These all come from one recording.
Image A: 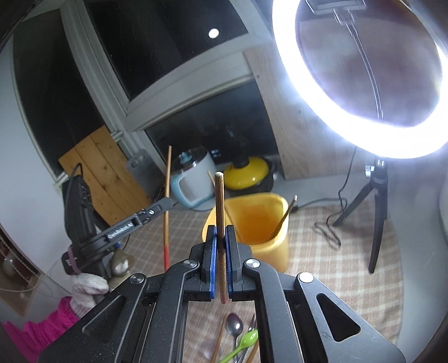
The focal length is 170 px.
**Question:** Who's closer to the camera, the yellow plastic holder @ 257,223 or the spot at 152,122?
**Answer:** The yellow plastic holder @ 257,223.

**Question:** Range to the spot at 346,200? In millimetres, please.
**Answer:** About 353 mm.

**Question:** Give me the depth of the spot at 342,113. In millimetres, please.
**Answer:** It's about 172 mm away.

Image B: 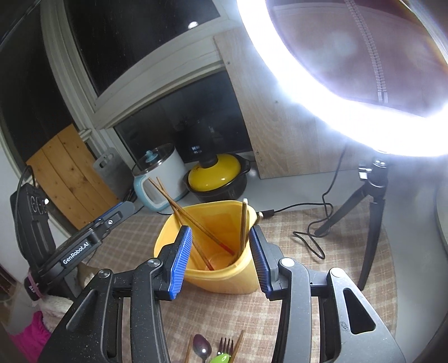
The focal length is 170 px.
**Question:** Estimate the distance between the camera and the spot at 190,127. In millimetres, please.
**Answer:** It's roughly 588 mm from the lens.

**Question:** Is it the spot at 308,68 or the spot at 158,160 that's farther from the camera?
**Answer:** The farther one is the spot at 158,160.

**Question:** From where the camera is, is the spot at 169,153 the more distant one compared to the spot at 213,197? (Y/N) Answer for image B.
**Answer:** Y

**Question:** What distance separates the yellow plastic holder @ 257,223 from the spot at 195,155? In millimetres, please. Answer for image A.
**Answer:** approx 364 mm

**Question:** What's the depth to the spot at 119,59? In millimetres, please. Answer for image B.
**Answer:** Looks like 402 mm.

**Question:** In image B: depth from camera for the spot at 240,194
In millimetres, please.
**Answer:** Roughly 457 mm from the viewpoint.

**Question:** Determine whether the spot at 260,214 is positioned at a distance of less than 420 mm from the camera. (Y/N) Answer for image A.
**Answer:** Y

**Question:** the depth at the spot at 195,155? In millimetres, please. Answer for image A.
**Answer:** Depth: 611 mm.

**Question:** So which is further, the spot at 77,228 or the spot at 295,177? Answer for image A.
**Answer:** The spot at 295,177 is further.

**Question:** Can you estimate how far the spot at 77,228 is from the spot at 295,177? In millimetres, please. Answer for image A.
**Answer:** Just about 551 mm.

